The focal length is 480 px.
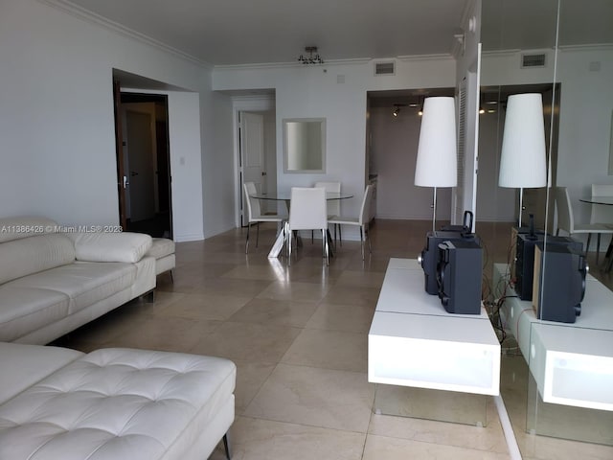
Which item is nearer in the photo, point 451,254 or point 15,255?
point 451,254

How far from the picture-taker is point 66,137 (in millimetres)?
4473

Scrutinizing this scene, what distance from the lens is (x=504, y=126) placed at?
7.94 ft

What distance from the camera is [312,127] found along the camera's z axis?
727cm

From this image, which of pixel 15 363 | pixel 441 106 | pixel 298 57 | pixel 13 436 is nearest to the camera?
pixel 13 436

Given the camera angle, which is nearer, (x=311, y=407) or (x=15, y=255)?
(x=311, y=407)

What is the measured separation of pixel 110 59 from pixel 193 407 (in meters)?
4.50

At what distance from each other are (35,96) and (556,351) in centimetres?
430

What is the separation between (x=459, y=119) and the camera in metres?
5.68

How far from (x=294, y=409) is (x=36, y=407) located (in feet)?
3.77

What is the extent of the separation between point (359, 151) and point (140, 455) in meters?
6.20

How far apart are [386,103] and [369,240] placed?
362 centimetres

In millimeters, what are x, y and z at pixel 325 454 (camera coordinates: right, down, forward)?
(76, 919, 1969)

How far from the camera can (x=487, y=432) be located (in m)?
2.12

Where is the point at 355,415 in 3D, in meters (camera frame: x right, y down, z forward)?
(0.23, 0.88, 2.28)

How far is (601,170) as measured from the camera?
1.29 meters

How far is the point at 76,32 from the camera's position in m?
4.54

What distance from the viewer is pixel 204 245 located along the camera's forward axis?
265 inches

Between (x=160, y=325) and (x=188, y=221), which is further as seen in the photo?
(x=188, y=221)

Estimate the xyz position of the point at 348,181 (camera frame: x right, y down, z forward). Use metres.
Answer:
(0.63, -0.73, 7.23)

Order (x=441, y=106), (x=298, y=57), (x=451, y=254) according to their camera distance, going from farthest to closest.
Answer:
(x=298, y=57) > (x=441, y=106) > (x=451, y=254)

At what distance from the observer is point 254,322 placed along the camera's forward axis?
3574 millimetres

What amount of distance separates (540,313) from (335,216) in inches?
183
